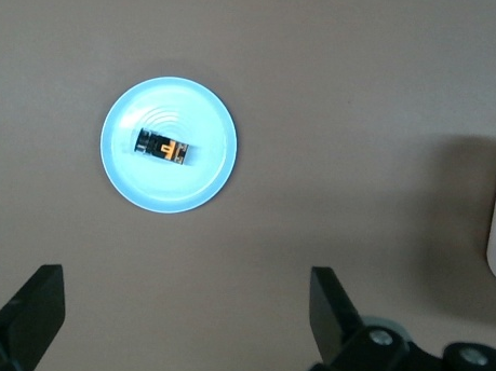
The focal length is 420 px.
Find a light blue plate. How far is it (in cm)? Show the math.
Position in the image: (177, 108)
Opposite edges: (168, 77), (168, 213)
Apparent size = 213 - 77 = 136 px
Actual size ≈ 18.7 cm
Depth = focal length · actual size / apparent size = 420 · 18.7 / 136 = 57.8 cm
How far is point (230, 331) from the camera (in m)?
0.58
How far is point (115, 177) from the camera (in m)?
0.58
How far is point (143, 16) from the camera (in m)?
0.60
